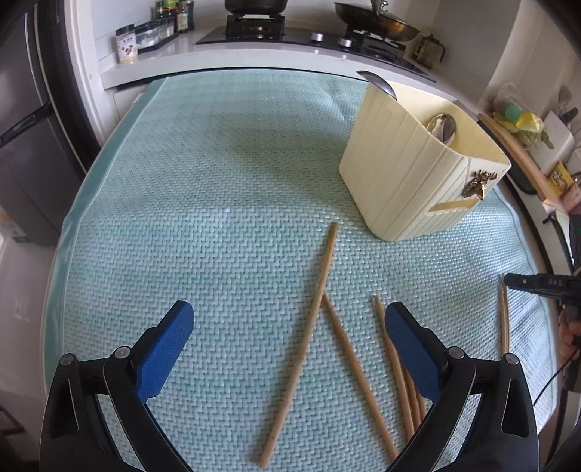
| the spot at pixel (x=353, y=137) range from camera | 23.3 centimetres |
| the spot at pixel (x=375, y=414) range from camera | 14.1 centimetres |
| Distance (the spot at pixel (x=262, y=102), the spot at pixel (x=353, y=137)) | 20.8 centimetres |
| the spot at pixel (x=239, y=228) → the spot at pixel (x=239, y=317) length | 8.5 centimetres |
